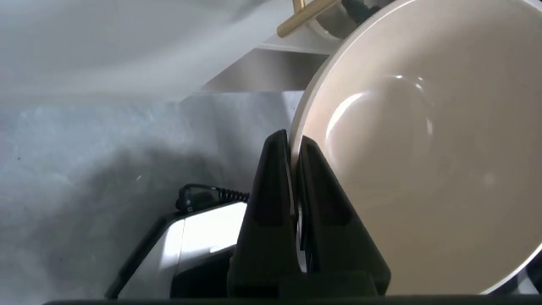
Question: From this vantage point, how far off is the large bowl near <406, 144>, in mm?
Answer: 183 mm

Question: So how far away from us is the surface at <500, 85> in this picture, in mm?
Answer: 161 mm

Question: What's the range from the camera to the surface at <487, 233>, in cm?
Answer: 17.1 cm

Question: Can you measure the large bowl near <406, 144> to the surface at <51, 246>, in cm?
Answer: 70.2 cm

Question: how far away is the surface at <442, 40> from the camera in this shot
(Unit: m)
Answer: 0.149 m

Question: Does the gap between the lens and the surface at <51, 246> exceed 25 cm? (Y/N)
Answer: Y

